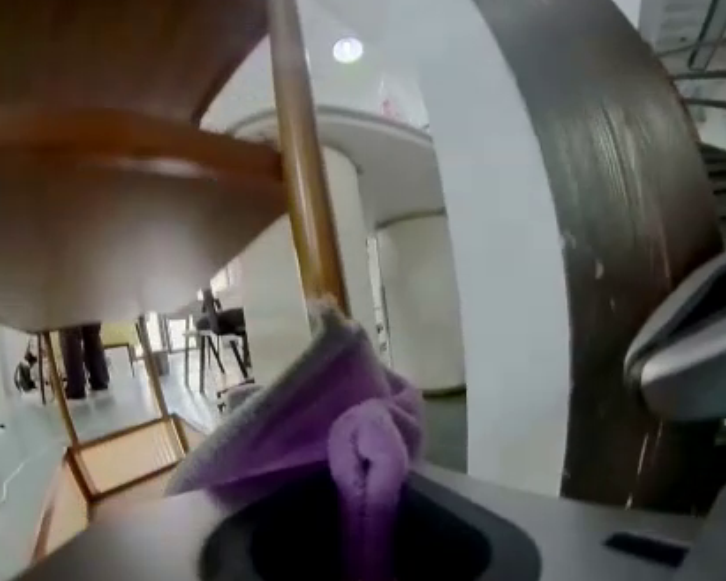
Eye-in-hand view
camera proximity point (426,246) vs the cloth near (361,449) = The cloth near (361,449)
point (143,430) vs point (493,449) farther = Point (143,430)
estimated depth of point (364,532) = 6.3 cm
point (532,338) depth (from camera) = 21.1 cm
